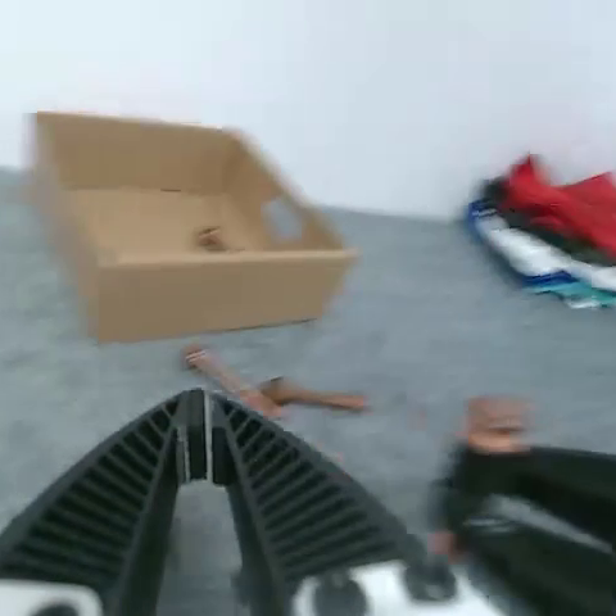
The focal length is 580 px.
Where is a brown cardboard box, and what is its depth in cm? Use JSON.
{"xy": [127, 189], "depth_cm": 51.3}
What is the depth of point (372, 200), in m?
0.66
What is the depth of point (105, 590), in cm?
7.9
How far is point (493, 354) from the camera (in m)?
0.52
